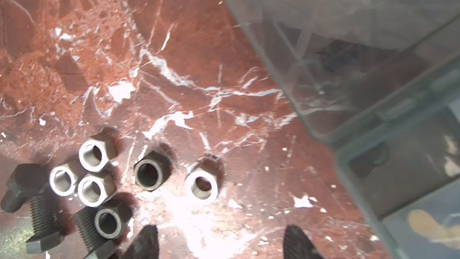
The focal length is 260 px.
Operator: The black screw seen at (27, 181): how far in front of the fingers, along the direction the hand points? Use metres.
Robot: Around 0.092 m to go.
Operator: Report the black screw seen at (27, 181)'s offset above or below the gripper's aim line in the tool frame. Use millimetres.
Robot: The gripper should go 64 mm down.
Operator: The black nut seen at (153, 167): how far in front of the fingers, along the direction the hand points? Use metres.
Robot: Around 0.091 m to go.
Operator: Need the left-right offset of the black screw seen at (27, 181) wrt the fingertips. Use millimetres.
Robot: 150 mm to the left.
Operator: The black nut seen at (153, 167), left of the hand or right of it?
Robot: Left, that's it.
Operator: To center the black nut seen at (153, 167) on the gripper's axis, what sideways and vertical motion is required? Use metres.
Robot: It's 0.049 m to the left and 0.051 m down in the gripper's frame.
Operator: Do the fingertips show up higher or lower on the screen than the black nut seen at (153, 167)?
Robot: The fingertips are lower in the picture.
